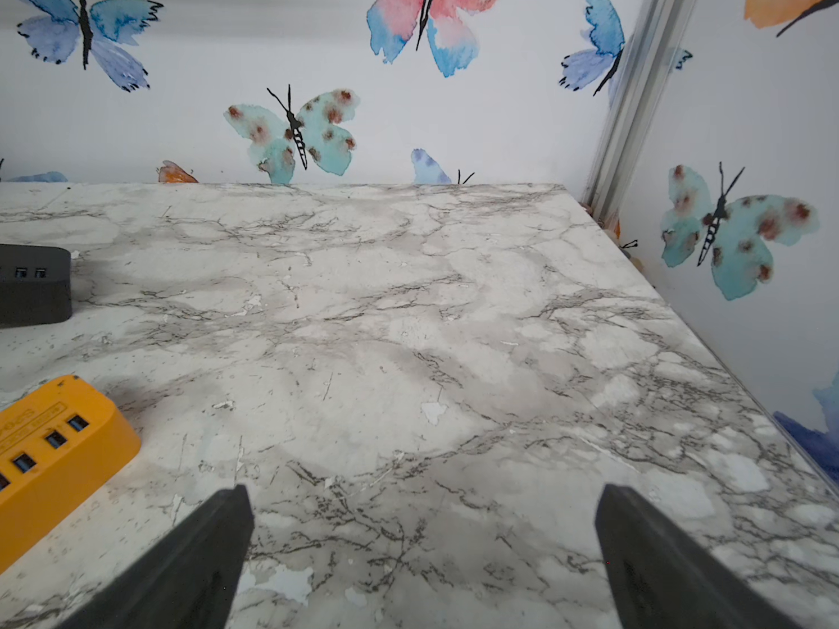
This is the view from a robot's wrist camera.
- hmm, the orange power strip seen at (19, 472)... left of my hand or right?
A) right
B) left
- B)
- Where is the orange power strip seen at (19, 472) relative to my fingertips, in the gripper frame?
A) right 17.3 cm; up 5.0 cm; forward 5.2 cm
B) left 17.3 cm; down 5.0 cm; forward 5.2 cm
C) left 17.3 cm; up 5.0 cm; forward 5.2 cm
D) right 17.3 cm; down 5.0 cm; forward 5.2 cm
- B)
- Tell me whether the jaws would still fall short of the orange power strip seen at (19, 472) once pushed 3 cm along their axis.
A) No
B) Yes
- B)
